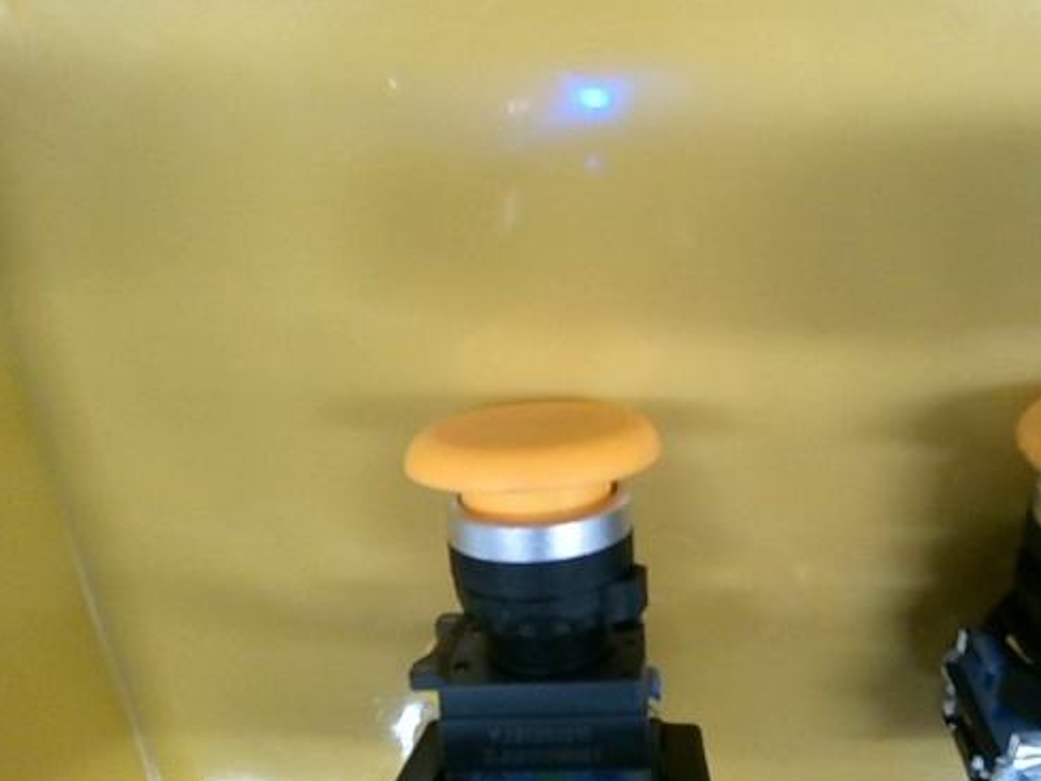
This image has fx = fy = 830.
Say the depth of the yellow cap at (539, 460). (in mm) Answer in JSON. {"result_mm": 123}
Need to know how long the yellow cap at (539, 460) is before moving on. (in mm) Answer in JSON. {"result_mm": 39}
